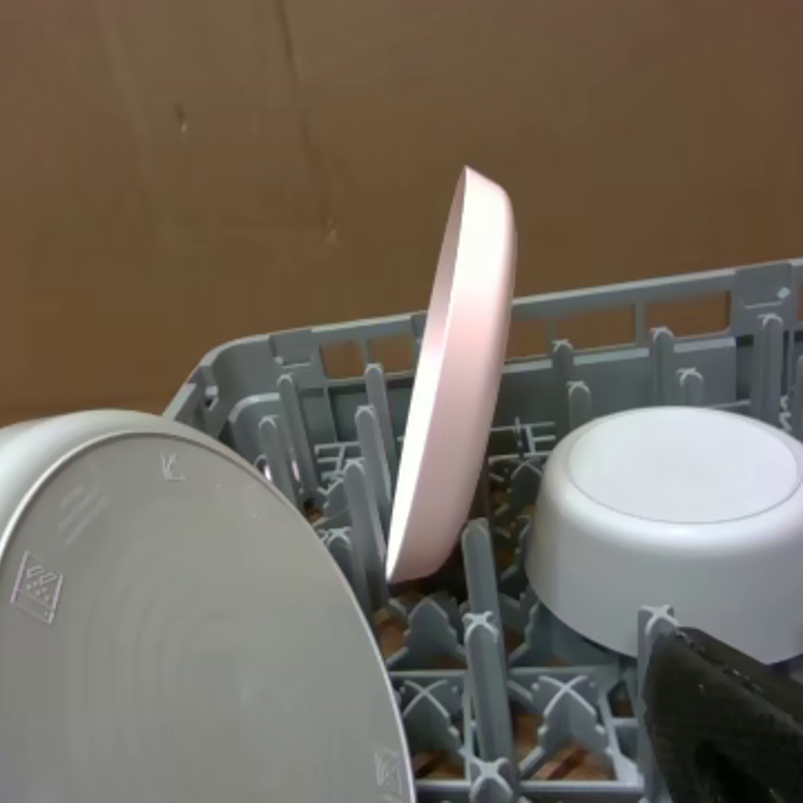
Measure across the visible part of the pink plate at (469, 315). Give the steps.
Real span ~ 14.6 cm
Opposite edges: (422, 574), (493, 184)
Apparent span = sqrt((493 - 422)**2 + (574 - 184)**2) = 396 px
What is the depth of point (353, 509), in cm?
35.5
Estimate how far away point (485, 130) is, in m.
0.531
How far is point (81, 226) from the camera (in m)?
0.645
